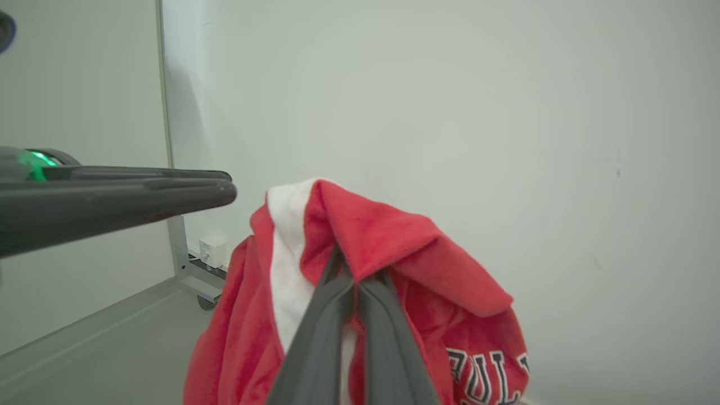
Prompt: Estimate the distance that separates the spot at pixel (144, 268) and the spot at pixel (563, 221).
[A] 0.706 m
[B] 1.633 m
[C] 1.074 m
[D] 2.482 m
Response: C

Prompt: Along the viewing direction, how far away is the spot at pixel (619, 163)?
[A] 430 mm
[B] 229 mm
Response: A

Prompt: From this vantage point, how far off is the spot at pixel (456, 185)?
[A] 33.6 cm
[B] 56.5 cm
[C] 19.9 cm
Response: B

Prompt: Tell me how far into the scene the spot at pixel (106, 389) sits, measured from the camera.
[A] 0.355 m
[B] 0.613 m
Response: B

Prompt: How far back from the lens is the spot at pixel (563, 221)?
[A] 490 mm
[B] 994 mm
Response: A

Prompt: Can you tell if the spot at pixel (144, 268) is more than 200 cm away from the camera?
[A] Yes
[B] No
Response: B

